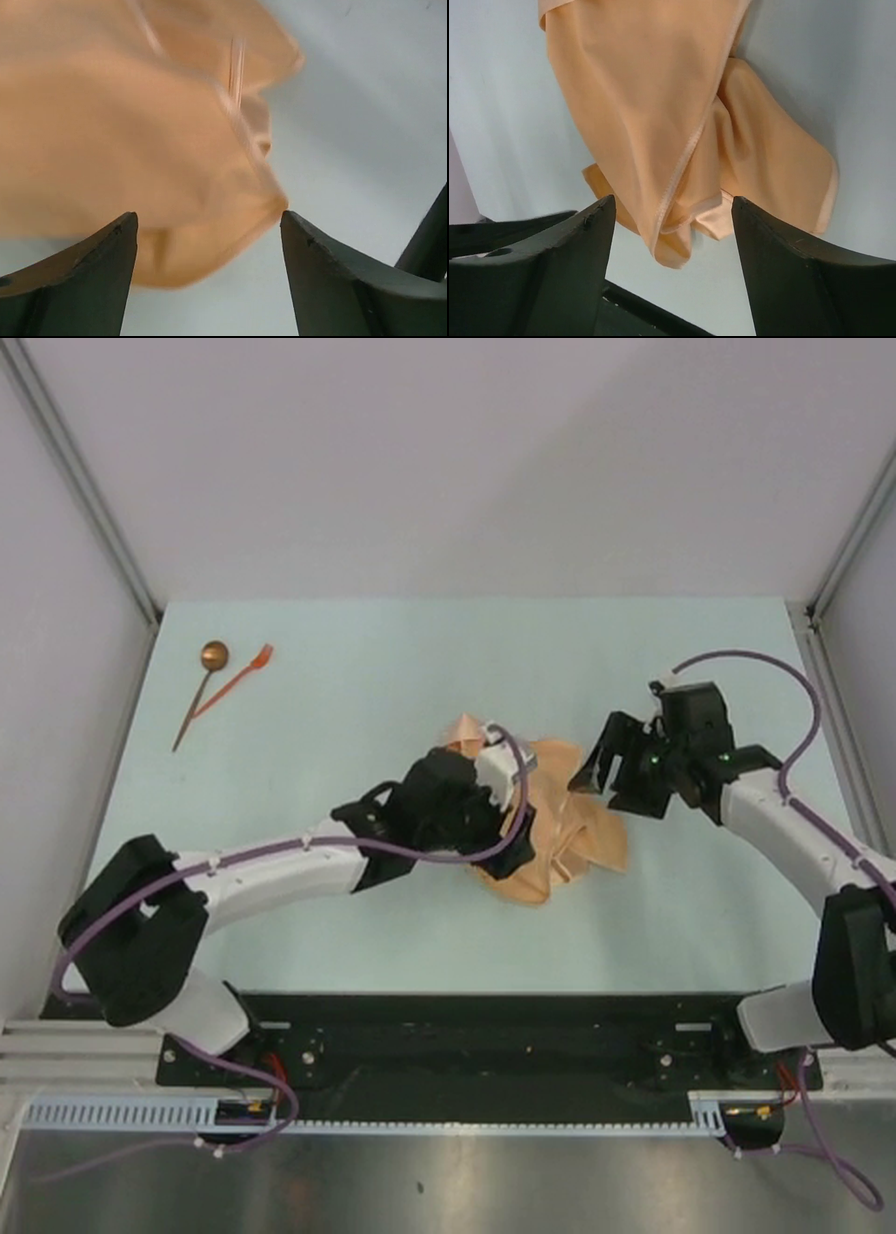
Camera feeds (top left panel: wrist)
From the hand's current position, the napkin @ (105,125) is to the left.
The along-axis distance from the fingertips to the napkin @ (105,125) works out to 7.3 cm.
